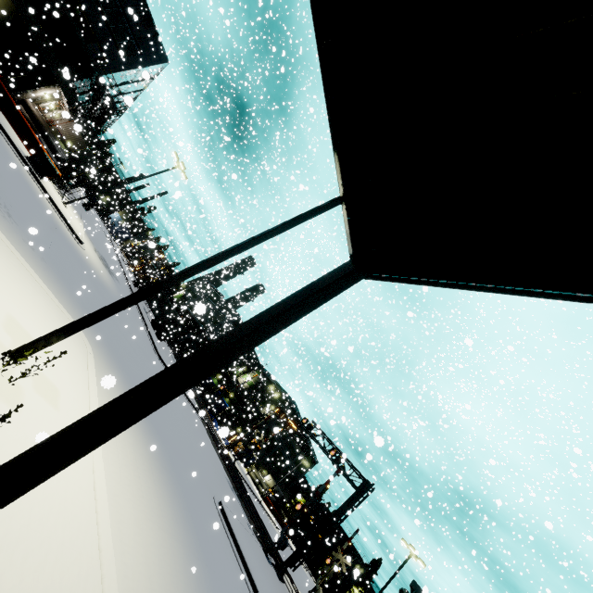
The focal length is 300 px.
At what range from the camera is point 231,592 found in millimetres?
10086

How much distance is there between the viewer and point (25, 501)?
12.2 feet

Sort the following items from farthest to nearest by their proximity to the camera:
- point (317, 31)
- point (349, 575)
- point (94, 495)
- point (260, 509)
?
point (349, 575) > point (260, 509) > point (94, 495) > point (317, 31)

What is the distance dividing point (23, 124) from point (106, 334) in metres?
18.7

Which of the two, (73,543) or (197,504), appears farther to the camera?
(197,504)

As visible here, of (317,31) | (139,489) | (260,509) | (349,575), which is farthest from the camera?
(349,575)

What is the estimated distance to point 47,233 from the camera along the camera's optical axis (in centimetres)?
1434

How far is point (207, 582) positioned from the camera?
8.61 meters

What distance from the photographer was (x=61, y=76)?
25906 millimetres

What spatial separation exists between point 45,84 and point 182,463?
33898 millimetres

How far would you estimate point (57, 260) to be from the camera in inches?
523

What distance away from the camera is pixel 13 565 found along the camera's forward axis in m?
3.10

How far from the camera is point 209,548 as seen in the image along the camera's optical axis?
35.0 feet

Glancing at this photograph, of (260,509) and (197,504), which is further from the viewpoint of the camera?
(260,509)

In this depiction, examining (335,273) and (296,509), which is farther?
(296,509)

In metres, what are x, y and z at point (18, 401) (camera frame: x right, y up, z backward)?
(-4.38, -1.66, -4.67)

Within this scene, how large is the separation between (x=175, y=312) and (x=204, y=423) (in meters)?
16.0

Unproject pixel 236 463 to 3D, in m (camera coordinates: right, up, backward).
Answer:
(-8.70, -24.36, -43.19)

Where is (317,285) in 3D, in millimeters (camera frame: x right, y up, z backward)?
(288, 147, -4094)

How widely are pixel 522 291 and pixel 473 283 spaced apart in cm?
51

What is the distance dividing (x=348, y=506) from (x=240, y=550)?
11.8 meters

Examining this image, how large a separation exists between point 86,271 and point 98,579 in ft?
60.9

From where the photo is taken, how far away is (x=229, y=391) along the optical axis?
34.2 metres
